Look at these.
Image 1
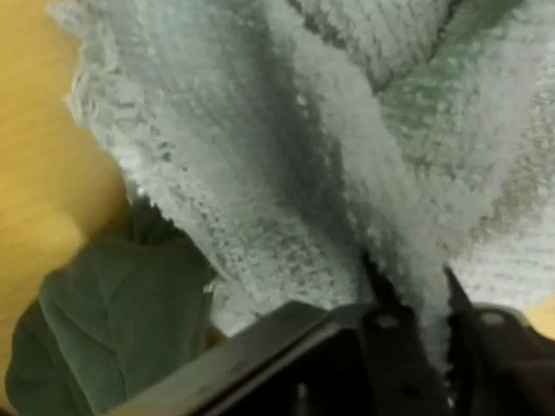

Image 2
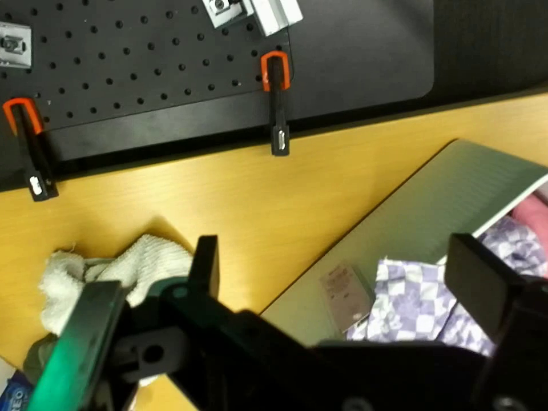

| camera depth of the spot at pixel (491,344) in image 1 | 4.5 inches. |
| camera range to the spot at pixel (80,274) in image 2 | 18.7 inches. |
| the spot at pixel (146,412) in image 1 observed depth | 3.8 inches. |
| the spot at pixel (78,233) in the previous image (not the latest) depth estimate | 9.9 inches. |
